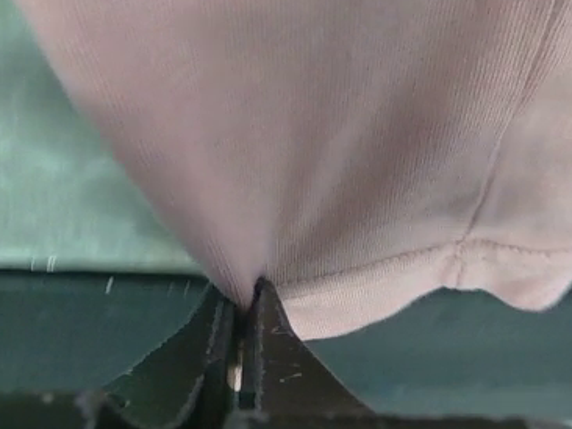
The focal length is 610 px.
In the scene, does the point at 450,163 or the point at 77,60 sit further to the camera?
the point at 450,163

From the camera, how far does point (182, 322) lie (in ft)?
0.58

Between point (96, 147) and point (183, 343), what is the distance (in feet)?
0.15

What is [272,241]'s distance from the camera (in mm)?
142

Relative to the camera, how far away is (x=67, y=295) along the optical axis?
0.16 m

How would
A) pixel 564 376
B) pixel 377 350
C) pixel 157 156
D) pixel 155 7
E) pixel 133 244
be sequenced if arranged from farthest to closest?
pixel 564 376 > pixel 377 350 > pixel 133 244 > pixel 157 156 > pixel 155 7

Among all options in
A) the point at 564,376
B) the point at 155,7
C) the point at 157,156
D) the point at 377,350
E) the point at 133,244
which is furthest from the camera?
the point at 564,376

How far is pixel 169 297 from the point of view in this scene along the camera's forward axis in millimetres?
166

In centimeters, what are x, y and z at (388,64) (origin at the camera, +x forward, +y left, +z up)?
(11.3, -1.9, 2.8)

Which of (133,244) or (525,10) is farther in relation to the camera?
(133,244)

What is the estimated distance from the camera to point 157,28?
10.1cm

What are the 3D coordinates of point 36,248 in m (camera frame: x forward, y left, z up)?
(0.143, 0.059, -0.008)

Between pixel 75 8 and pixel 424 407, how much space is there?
0.725 feet

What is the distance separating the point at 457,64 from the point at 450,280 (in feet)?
0.23

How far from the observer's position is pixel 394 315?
191 millimetres

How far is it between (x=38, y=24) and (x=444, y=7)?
0.220 ft

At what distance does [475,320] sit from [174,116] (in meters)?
0.13

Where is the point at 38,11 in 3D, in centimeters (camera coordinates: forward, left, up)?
(9.3, 3.8, 3.1)

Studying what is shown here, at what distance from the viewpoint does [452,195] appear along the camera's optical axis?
0.462 ft

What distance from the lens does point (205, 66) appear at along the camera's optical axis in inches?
4.26

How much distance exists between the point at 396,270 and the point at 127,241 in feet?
0.22

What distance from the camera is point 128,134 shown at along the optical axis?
115 mm

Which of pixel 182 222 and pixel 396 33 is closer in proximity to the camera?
pixel 396 33
